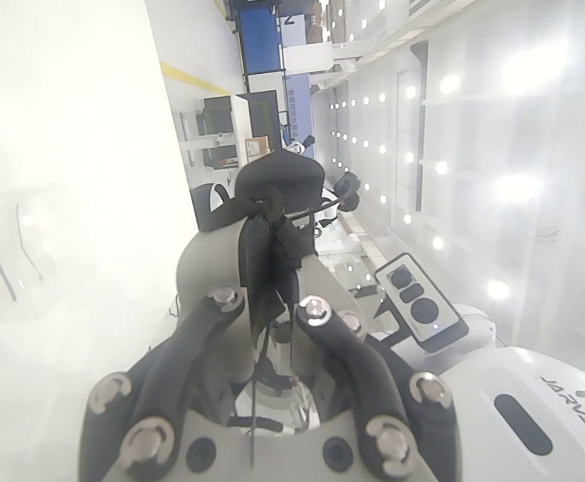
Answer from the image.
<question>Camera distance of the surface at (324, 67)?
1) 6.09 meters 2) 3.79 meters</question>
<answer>1)</answer>
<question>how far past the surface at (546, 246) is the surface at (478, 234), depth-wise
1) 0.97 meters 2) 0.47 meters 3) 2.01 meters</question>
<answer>1)</answer>
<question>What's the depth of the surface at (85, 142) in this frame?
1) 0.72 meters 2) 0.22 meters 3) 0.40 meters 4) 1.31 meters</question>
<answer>3)</answer>
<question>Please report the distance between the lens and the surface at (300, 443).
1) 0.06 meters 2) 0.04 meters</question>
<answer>1)</answer>
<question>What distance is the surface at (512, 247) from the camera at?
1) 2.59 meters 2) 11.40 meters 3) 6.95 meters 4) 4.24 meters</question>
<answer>4)</answer>
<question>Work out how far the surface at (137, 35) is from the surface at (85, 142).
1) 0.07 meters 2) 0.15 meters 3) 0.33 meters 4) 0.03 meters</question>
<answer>3)</answer>
